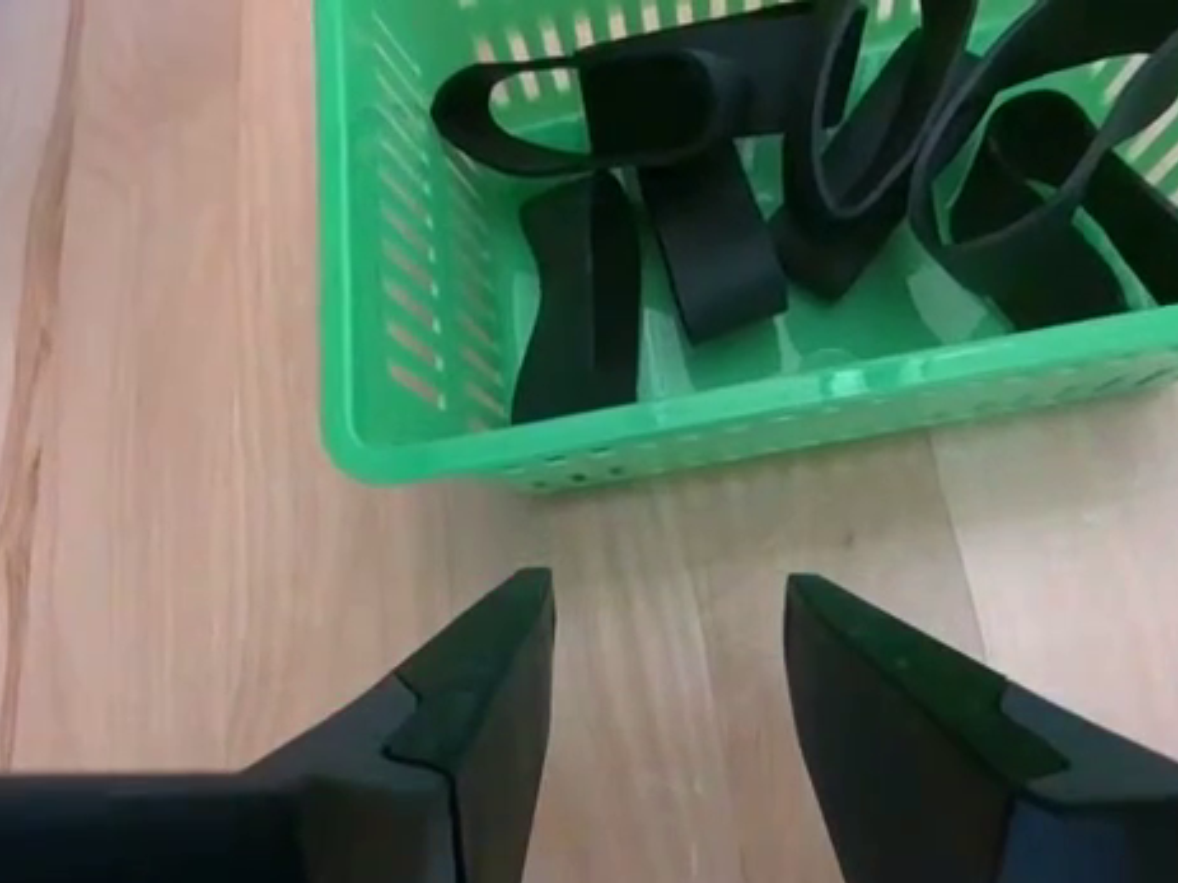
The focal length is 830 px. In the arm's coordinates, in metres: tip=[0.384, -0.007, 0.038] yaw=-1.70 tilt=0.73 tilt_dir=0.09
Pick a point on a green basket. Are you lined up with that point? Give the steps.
Green basket: at (802, 405)
Spot straight below the gripper: (705, 645)
Error right in the picture ~ 0.017 m
Error up in the picture ~ 0.020 m
Picture right, in the arm's axes = (cos(yaw), sin(yaw)) = (cos(-1.70), sin(-1.70)) = (-0.129, -0.992)
Picture up, in the arm's axes = (-sin(yaw), cos(yaw)) = (0.992, -0.129)
Move = error right * picture right + error up * picture up = 0.017 * (-0.129, -0.992) + 0.020 * (0.992, -0.129) = (0.018, -0.019) m
Goal = tip + move = (0.384, -0.007) + (0.018, -0.019) = (0.402, -0.026) m
Distance to move = sqrt(0.018**2 + (-0.019)**2) = 0.026 m
Lined up (within 0.02 m)? 0.026 >= 0.02, so no
